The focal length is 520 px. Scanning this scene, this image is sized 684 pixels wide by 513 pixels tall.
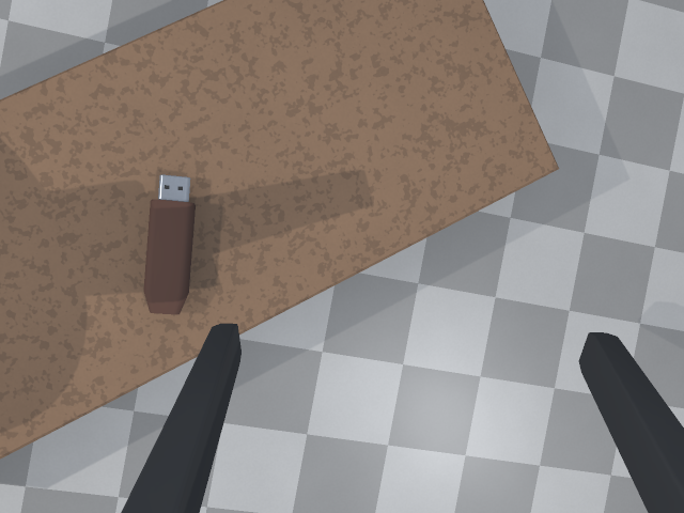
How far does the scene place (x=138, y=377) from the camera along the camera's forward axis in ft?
0.491

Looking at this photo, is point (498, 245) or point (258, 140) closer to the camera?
point (258, 140)

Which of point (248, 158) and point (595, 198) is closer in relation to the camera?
point (248, 158)

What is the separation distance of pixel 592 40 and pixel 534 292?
0.311 feet

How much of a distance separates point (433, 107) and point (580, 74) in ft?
0.234

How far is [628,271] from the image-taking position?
0.644 ft

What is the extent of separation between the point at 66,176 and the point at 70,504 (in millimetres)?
109

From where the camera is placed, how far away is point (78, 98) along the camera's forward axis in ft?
0.475

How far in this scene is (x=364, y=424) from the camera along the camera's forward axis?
18.5cm

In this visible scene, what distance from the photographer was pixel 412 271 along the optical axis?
0.608 ft

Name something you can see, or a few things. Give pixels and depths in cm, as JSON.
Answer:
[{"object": "box", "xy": [268, 162], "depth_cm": 15.2}, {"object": "plug", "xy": [169, 246], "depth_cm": 14.4}]

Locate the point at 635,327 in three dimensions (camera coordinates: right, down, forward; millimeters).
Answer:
(111, 27, 198)

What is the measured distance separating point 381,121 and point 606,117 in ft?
0.309

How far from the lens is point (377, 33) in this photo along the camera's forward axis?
0.509 feet

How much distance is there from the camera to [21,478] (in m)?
0.170

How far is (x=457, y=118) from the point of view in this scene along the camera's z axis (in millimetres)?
159

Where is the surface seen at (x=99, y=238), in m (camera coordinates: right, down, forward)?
(-0.068, -0.005, 0.147)
